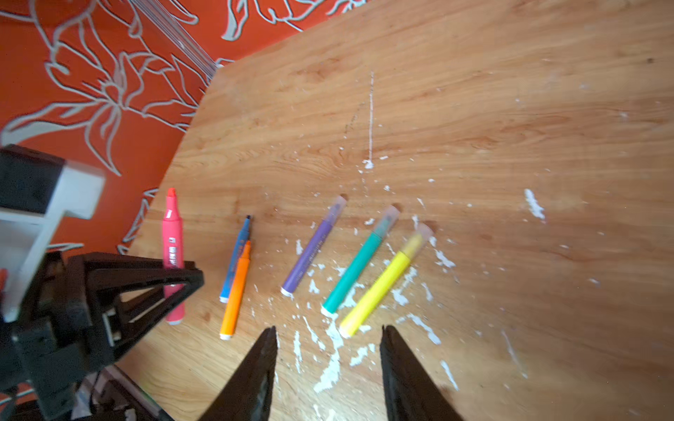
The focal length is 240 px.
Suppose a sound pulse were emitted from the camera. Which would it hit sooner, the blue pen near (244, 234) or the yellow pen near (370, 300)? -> the yellow pen
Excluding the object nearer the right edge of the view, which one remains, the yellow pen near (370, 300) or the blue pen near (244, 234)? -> the blue pen
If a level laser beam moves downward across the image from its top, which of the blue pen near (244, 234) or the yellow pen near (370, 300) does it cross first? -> the blue pen
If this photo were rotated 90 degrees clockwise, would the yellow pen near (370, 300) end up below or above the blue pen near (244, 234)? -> below
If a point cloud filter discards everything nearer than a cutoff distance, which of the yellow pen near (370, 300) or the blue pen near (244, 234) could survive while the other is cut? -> the blue pen
